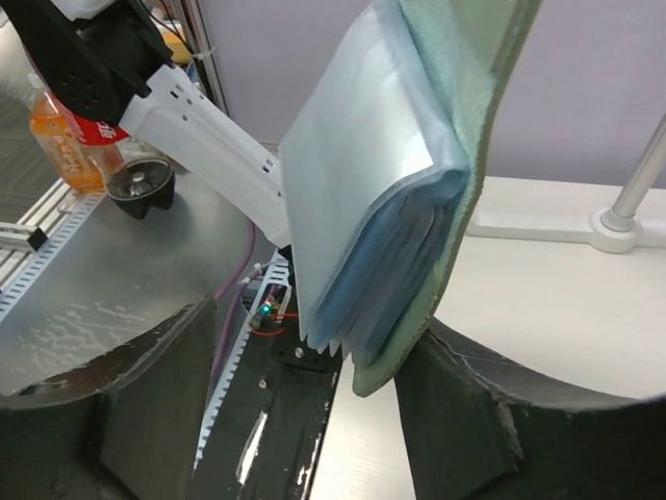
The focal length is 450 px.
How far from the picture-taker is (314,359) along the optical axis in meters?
0.504

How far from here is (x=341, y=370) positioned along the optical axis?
0.502m

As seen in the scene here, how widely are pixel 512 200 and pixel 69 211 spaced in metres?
0.699

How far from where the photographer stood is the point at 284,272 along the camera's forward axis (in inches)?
23.65

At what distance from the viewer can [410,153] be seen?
0.084 meters

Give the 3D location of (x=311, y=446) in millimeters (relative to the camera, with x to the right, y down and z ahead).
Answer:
(-22, 196, 447)

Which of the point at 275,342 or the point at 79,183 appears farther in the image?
the point at 79,183

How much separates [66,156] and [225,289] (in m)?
0.360

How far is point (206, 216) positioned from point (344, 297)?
628 mm

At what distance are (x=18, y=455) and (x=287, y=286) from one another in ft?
1.753

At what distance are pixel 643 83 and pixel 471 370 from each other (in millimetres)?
671

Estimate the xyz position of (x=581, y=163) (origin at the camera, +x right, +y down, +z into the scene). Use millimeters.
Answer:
(371, -130, 696)

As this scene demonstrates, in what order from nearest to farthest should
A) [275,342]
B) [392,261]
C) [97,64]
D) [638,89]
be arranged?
1. [392,261]
2. [97,64]
3. [275,342]
4. [638,89]

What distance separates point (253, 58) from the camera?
692 millimetres

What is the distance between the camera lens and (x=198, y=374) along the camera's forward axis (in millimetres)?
117

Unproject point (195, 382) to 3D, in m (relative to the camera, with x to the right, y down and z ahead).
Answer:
(-0.036, 0.034, 0.114)

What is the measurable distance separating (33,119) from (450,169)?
30.17 inches

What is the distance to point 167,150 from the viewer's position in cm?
39.9

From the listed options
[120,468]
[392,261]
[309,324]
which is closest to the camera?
[120,468]

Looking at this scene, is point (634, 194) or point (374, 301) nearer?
point (374, 301)

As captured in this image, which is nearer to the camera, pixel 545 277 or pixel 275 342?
pixel 275 342

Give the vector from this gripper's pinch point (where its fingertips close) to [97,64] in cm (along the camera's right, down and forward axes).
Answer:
(-16.9, -16.0, 18.3)

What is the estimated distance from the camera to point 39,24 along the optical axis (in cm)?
31.3

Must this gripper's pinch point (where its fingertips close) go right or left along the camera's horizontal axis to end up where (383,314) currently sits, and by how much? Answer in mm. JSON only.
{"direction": "right", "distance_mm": 23}

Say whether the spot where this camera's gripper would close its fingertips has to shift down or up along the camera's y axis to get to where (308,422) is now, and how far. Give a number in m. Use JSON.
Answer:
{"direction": "down", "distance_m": 0.161}

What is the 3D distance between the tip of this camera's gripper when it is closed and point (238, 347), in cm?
40.2

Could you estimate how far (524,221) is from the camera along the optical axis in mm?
609
